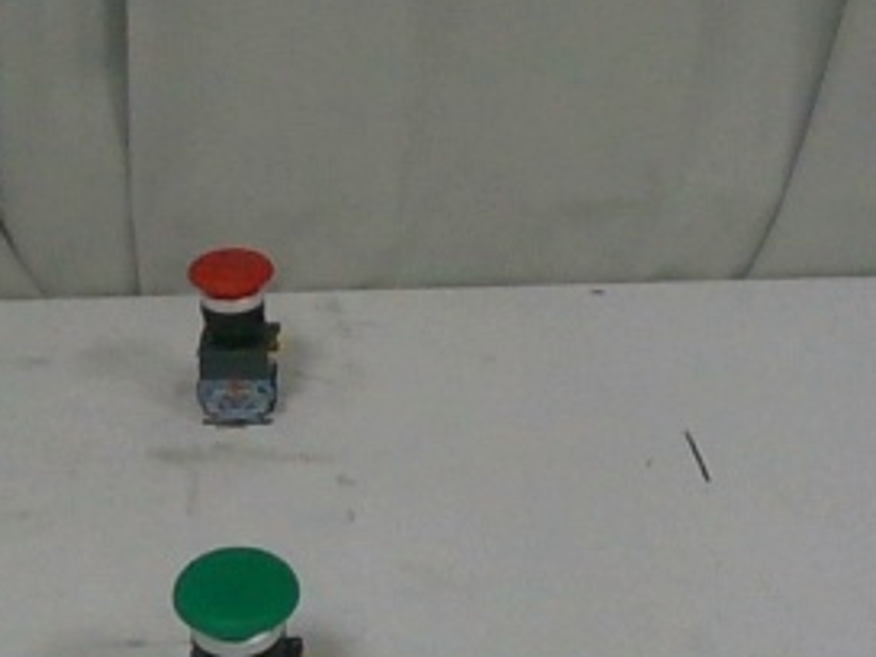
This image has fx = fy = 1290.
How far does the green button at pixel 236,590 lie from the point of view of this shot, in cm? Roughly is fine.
41 centimetres
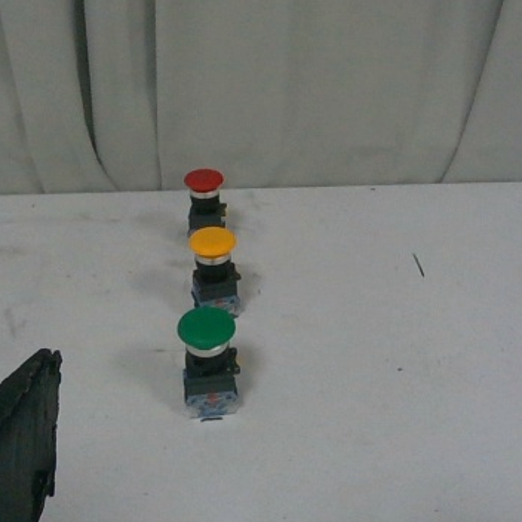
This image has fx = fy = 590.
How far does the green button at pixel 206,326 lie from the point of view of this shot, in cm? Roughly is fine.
41 centimetres
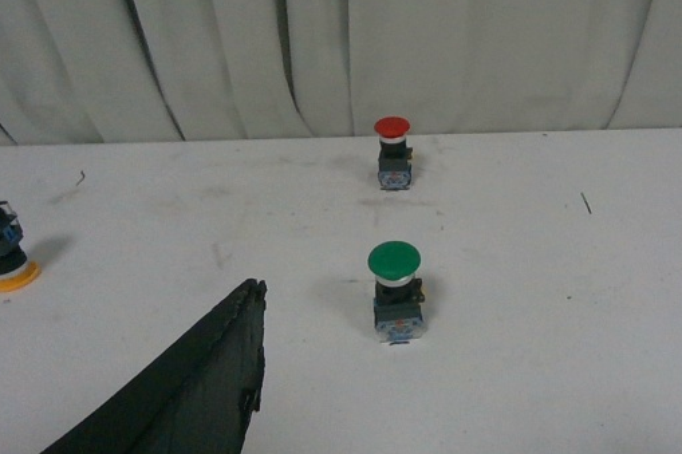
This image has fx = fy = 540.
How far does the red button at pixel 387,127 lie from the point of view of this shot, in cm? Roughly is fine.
56 centimetres
